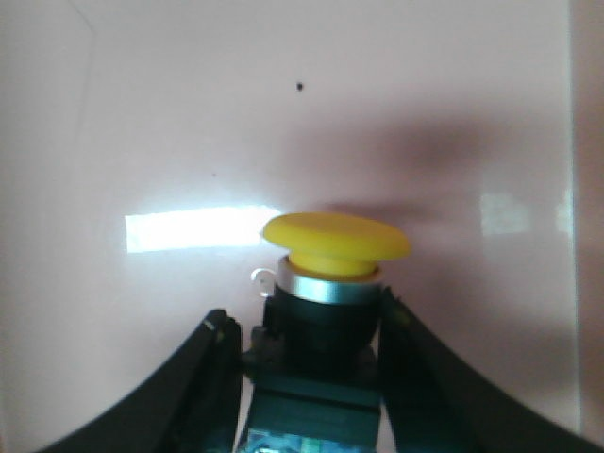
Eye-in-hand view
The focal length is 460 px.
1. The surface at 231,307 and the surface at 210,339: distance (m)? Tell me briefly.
Close to 0.078 meters.
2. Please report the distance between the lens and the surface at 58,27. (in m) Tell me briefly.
That's 0.169 meters.
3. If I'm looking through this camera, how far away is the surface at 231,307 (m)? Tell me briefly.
It's about 0.173 meters away.
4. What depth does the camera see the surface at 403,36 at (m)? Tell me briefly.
I'd say 0.162 meters.
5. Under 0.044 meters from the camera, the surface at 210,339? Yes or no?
no
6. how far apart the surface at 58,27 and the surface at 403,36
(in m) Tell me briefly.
My estimate is 0.123 meters.
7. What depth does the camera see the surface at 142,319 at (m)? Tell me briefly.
I'd estimate 0.175 meters.
